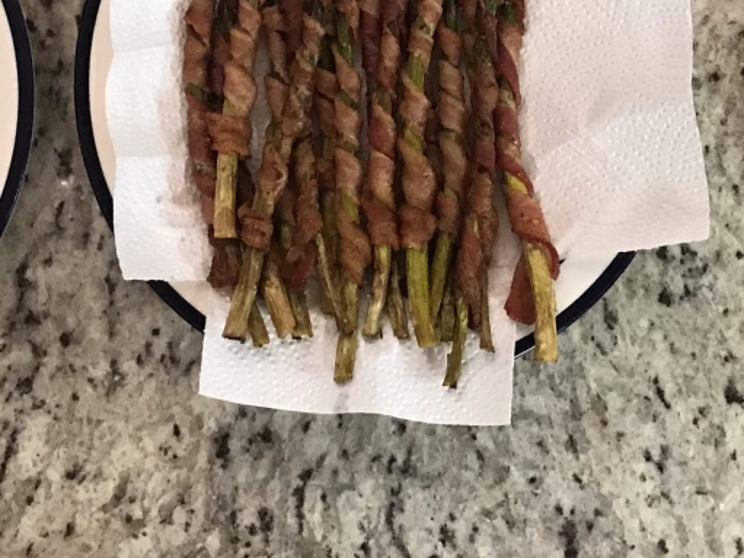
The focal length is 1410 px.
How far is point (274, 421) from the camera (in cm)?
67.5
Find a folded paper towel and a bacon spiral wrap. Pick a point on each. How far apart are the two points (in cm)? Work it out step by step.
Folded paper towel: at (570, 146), depth: about 64.4 cm
Bacon spiral wrap: at (513, 163), depth: about 63.8 cm
Offset across the image: about 2.7 cm
Depth offset = 64.4 - 63.8 = 0.6 cm
Total distance = sqrt(offset across the image^2 + depth offset^2) = sqrt(2.7^2 + 0.6^2) = 2.8 cm
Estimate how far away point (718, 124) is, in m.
0.69
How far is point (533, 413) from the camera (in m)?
0.68
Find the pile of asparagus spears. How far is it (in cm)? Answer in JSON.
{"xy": [323, 124], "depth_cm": 64.7}
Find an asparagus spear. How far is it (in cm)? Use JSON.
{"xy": [350, 149], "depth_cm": 64.3}
